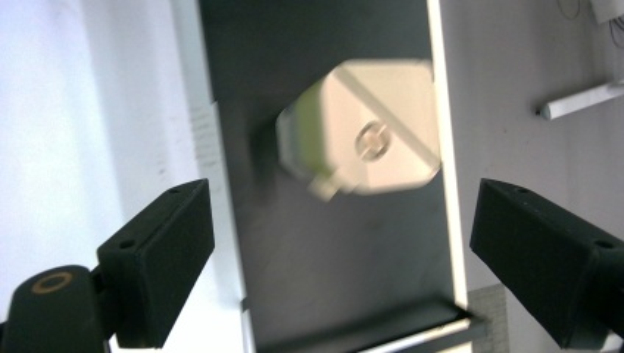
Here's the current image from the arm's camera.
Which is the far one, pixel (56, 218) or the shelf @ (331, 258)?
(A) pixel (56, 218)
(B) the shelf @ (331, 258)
A
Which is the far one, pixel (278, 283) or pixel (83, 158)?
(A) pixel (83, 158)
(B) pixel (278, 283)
A
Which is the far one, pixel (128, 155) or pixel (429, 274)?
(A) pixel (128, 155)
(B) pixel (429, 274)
A
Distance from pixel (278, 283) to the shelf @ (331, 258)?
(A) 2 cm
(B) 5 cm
B
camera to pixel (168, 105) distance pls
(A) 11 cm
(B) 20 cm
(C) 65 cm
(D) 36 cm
D
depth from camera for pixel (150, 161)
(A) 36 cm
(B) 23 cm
A
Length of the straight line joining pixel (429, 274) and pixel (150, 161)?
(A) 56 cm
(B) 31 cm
B
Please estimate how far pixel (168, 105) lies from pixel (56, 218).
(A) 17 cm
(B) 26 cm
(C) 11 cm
A
